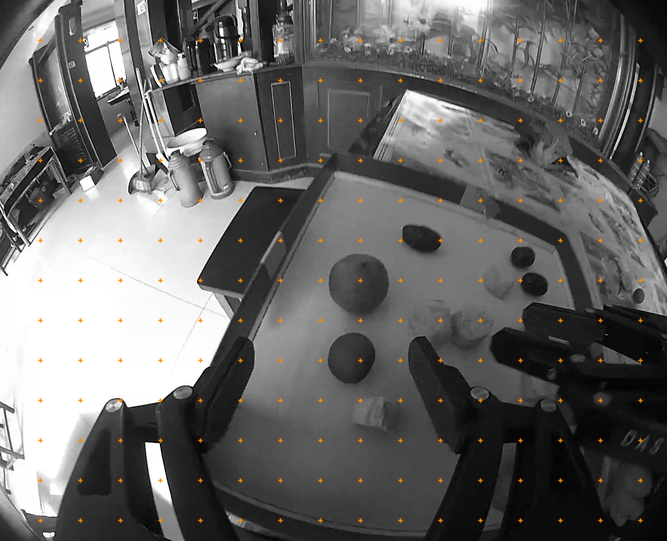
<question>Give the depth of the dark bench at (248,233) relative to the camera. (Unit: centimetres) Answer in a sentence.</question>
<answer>The camera is 57.6cm from the dark bench at (248,233).</answer>
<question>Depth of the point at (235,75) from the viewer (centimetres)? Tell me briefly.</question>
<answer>Roughly 95.1cm from the viewpoint.</answer>
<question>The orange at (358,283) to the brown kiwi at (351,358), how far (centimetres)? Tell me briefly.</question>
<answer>3.8cm</answer>
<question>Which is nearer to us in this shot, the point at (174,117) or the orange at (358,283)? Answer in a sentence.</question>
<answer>The orange at (358,283) is in front.</answer>
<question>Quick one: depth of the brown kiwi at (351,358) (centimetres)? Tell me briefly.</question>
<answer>11.8cm from the camera.</answer>
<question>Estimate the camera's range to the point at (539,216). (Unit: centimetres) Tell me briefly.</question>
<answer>Estimated at 24.8cm.</answer>
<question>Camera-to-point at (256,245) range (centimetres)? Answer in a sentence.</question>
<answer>It's 55.4cm away.</answer>
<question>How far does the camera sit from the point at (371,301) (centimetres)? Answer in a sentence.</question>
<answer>It's roughly 13.8cm from the lens.</answer>
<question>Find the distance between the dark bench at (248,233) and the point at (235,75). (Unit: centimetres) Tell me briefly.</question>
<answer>~99.9cm</answer>
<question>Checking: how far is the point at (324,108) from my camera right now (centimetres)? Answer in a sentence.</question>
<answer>The depth is 118.8cm.</answer>
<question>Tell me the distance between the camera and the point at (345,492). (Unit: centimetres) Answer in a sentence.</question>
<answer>I'd say 9.2cm.</answer>
